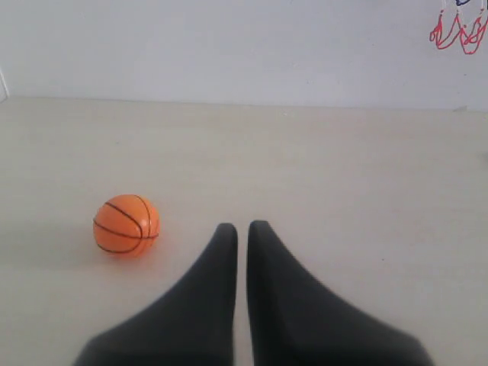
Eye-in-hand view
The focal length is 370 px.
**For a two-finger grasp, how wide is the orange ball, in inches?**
2.4in

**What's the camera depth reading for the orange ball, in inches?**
13.8in

